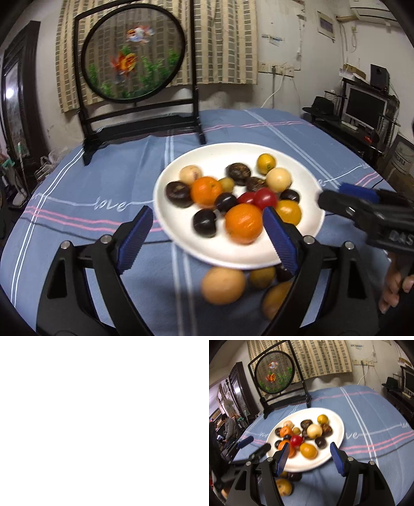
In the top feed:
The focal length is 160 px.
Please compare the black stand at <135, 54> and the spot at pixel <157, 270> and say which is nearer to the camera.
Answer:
spot at pixel <157, 270>
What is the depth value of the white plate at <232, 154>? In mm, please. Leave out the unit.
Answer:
321
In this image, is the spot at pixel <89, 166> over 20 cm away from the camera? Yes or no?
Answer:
yes
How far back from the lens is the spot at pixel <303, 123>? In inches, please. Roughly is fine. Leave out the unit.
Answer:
20
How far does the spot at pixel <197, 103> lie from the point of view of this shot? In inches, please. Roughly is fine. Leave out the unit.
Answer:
17
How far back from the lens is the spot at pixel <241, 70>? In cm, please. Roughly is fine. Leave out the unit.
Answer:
87
